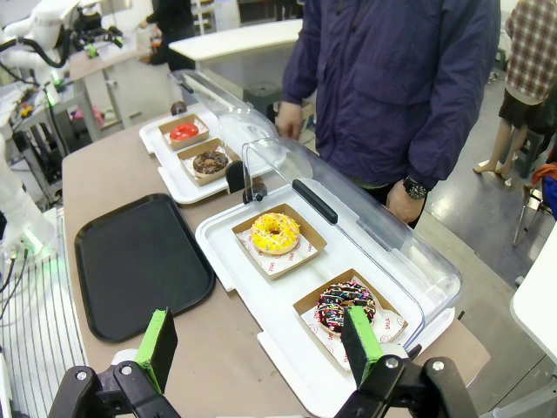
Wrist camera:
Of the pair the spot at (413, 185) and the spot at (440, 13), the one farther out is the spot at (413, 185).
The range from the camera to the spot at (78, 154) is 94.2 cm.
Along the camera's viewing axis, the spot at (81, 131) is 181.5 cm out.
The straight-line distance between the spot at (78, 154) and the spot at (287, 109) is 74.2 cm.
